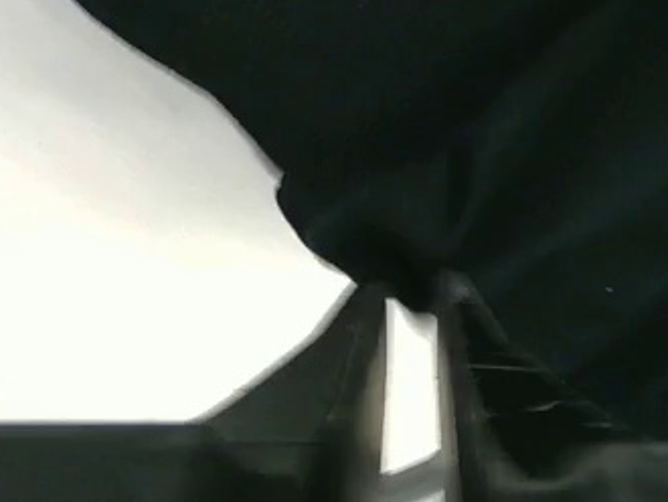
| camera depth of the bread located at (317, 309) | bread not visible |
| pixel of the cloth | (598, 51) |
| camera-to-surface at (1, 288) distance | 22 cm |
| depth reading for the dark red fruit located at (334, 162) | not in the image |
